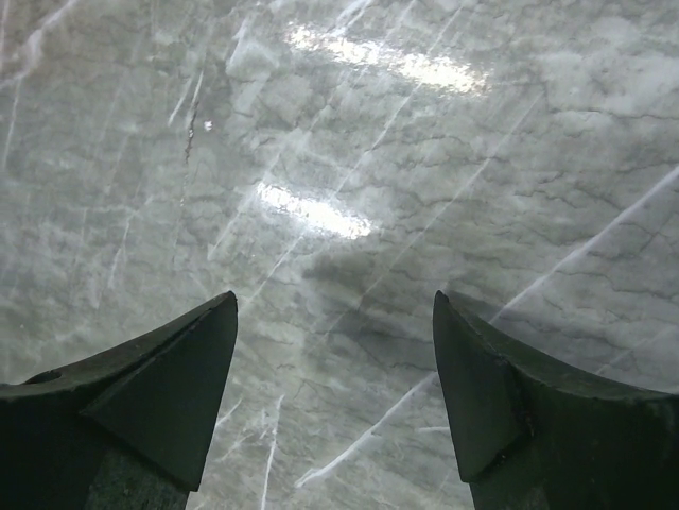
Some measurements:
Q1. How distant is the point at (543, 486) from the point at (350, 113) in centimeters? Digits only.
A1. 12.6

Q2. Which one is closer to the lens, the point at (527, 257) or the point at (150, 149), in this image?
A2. point at (527, 257)

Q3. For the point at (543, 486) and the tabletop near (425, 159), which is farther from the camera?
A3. tabletop near (425, 159)

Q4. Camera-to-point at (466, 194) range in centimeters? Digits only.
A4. 14.0

